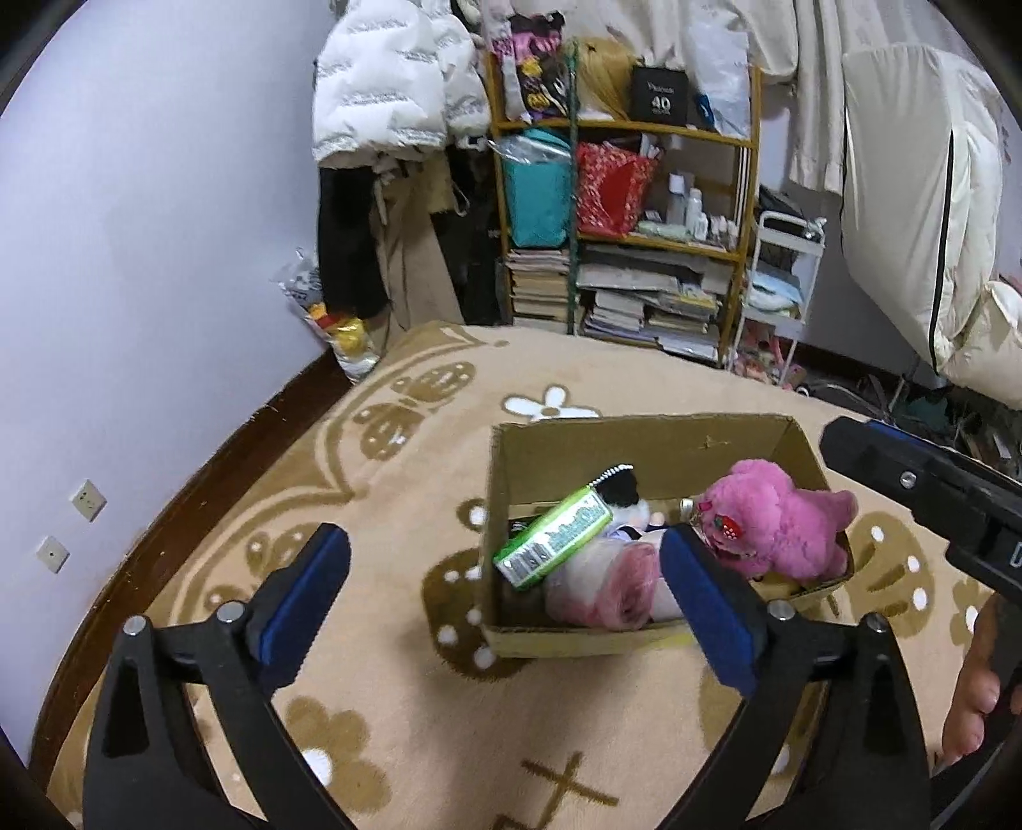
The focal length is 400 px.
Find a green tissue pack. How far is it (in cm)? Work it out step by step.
Pixel: (552, 543)
Opposite edges: (537, 517), (568, 559)
Apparent size = √((568 − 537)² + (559 − 517)²) = 52 px
Real size ≈ 3.4 cm
Depth = focal length × real size ÷ apparent size = 400 × 3.4 ÷ 52 = 26.2 cm
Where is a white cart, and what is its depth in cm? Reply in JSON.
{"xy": [776, 287], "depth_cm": 84.7}
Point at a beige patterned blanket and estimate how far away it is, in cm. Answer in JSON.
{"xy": [396, 485], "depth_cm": 36.9}
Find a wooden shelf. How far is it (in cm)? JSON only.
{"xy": [632, 128], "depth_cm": 73.9}
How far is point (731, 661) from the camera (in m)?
0.061
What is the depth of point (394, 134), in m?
0.615
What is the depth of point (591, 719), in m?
0.213
